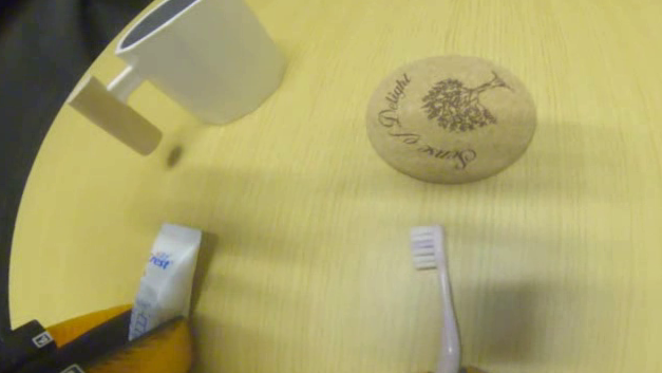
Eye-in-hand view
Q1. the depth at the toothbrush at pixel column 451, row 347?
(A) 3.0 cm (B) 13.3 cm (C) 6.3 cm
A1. (B) 13.3 cm

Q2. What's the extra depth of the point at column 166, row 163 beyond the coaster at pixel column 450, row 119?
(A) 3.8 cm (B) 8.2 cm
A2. (B) 8.2 cm

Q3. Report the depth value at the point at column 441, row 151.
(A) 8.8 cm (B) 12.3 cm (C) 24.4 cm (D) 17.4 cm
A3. (D) 17.4 cm

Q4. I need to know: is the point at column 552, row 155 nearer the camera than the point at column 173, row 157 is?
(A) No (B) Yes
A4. (B) Yes

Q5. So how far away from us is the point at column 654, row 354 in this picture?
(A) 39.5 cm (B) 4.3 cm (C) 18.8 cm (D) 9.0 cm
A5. (D) 9.0 cm

